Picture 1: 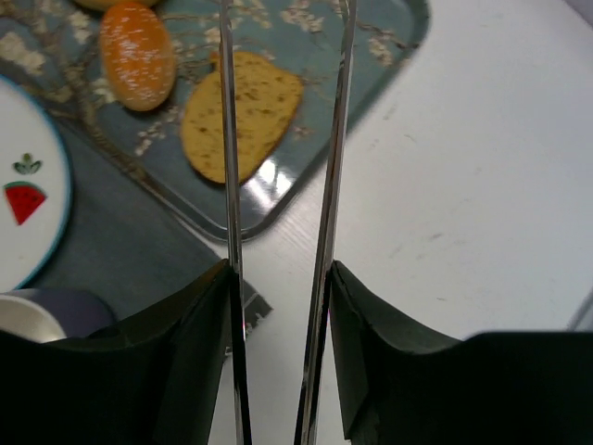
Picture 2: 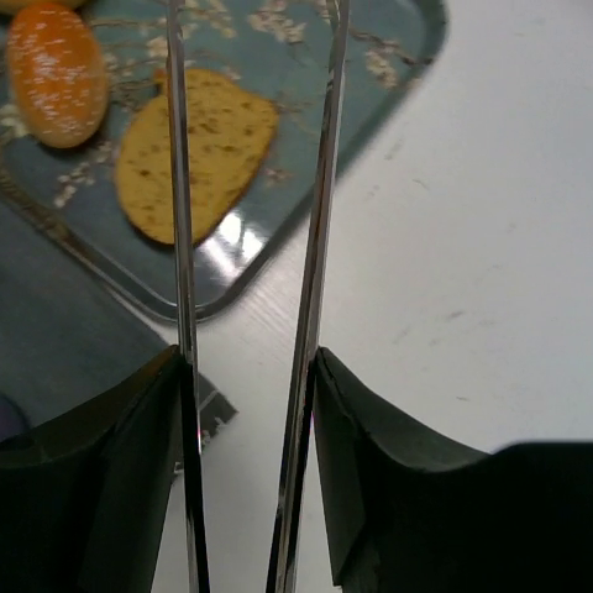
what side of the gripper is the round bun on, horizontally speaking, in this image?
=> left
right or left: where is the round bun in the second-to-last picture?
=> left
